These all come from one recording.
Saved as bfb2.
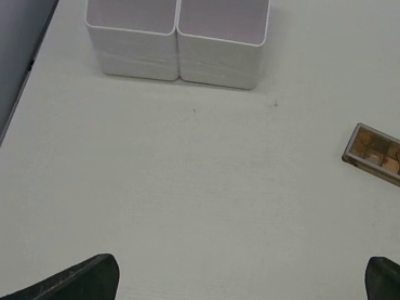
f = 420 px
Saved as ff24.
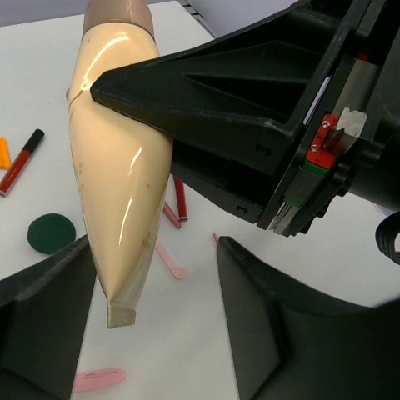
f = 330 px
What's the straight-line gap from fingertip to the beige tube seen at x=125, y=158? 51 mm
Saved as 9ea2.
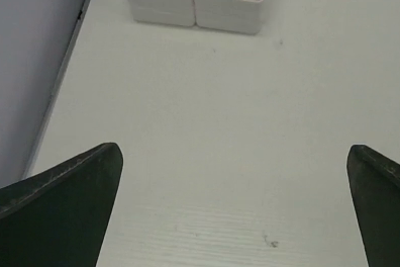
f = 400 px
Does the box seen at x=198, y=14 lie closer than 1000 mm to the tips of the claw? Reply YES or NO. YES
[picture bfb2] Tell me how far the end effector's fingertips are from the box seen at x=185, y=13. 386 mm
